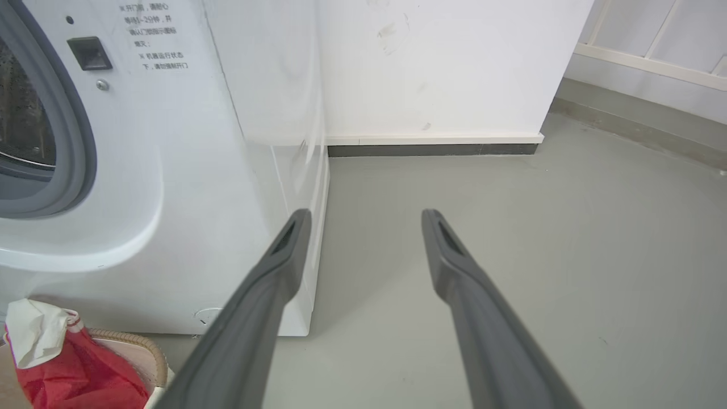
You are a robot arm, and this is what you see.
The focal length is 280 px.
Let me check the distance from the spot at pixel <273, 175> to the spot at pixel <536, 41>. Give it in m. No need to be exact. 0.77
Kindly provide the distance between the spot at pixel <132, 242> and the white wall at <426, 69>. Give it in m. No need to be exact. 0.73
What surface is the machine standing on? It is standing on a smooth grey floor.
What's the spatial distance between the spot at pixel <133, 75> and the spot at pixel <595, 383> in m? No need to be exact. 0.70
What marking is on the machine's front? printed Chinese text
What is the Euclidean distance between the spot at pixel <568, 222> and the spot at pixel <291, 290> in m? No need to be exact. 0.82
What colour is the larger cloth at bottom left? red
